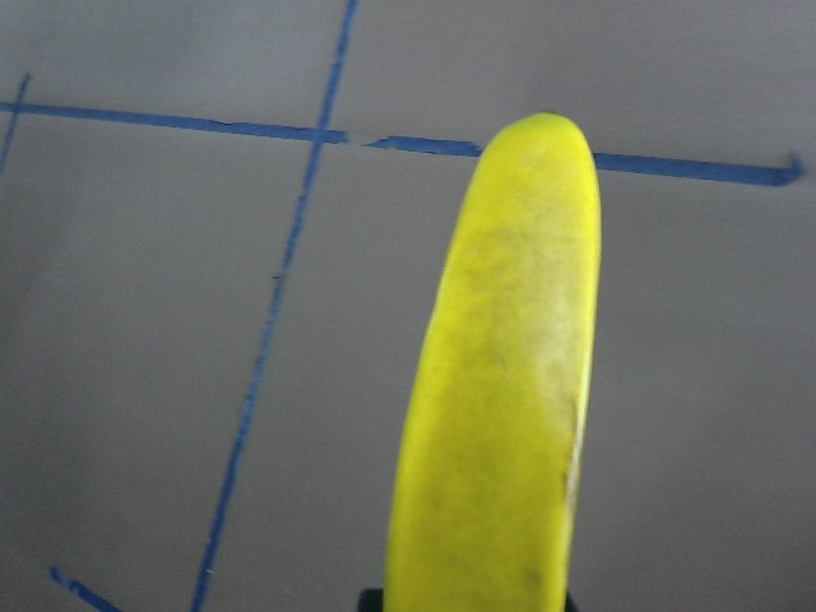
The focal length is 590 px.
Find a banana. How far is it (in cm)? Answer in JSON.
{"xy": [482, 510], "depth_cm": 11.2}
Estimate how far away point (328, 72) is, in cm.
45.2
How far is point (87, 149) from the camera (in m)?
0.563
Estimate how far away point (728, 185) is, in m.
0.321
